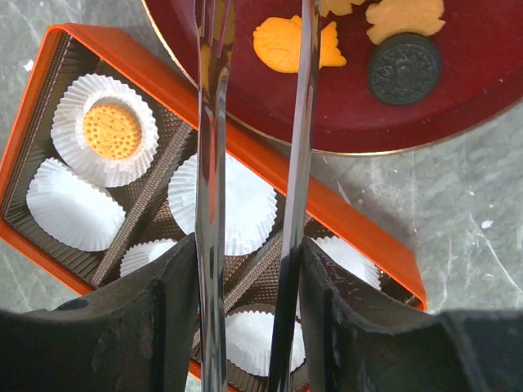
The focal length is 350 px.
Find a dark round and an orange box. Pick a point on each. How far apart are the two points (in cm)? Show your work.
Dark round: pixel (404, 69), depth ~ 22.1 cm
Orange box: pixel (122, 53), depth ~ 23.8 cm
Difference across the image ~ 18.5 cm
Depth difference = 23.8 - 22.1 = 1.7 cm
Straight-line distance = sqrt(difference across the image**2 + depth difference**2) = sqrt(18.5**2 + 1.7**2) = 18.6 cm
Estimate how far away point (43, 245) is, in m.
0.320
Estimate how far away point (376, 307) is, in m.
0.074
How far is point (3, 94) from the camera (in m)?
0.320
